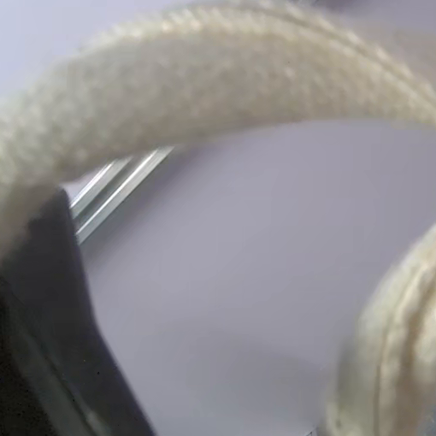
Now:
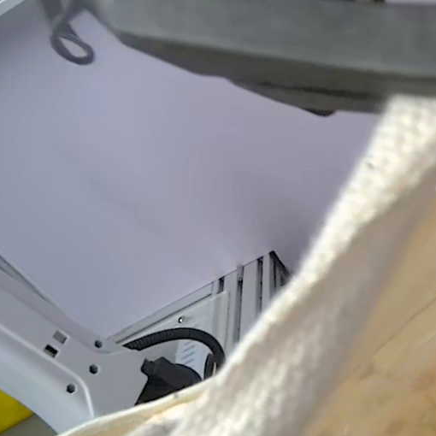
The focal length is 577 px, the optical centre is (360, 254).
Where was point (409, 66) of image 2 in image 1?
moved
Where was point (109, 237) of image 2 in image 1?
[202, 416]
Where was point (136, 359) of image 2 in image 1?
out of view
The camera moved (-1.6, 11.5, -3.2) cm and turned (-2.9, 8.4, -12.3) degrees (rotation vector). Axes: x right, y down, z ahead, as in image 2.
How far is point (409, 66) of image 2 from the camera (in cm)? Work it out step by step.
In image 1: it moved, so can't triangulate
Estimated depth ≈ 7.7 cm
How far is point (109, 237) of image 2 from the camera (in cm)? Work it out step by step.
In image 1: (202, 416)
Lens distortion: small, but non-square pixels can throw off triangulation
Estimated depth ≈ 71.6 cm
